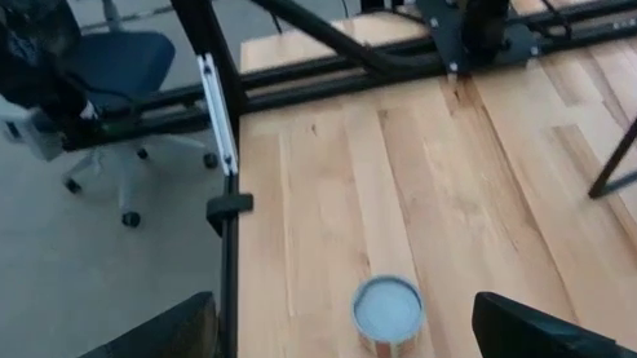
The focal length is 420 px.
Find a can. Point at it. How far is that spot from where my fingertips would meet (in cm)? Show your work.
Where the fingertips would meet: pixel (352, 307), depth ~ 10.9 cm
Can: pixel (388, 305), depth ~ 37.8 cm
Ahead = object depth - fingertip depth = 37.8 - 10.9 = 26.9 cm
Right of the fingertips ~ 5.8 cm
Down from the fingertips ~ 4.5 cm
Distance = sqrt(ahead**2 + right**2 + down**2) = sqrt(26.9**2 + 5.8**2 + 4.5**2) = 27.9 cm
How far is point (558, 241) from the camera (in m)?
0.435
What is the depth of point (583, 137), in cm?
49.8
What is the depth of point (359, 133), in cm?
56.3
